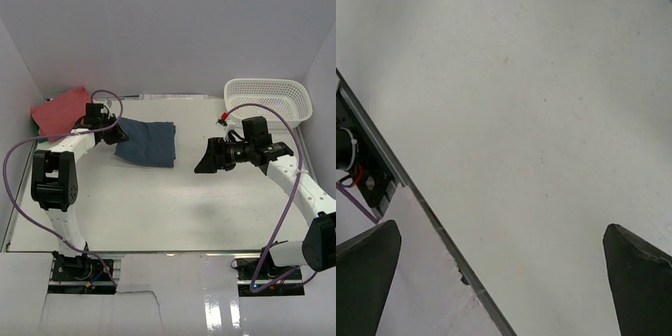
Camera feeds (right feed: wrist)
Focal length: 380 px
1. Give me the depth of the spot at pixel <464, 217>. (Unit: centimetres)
43.4 cm
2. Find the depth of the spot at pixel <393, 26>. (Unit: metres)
0.528 m
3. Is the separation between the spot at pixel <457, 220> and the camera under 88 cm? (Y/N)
Y
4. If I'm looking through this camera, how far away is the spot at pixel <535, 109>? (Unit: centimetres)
36.5 cm
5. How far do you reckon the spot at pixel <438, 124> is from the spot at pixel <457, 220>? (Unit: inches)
4.7 in
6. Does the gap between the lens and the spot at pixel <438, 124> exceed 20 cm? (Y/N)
Y
